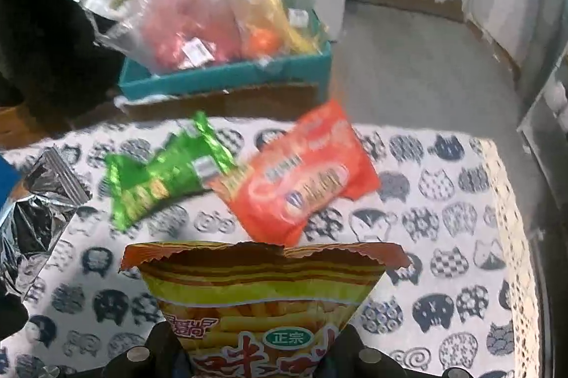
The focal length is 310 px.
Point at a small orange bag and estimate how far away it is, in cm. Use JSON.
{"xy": [298, 173], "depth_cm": 26.2}
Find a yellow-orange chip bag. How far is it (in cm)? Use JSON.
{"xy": [255, 313], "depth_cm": 8.1}
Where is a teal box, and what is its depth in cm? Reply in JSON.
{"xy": [136, 83], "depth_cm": 42.8}
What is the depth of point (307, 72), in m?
0.445
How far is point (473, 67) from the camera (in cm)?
94.2
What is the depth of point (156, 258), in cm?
8.1
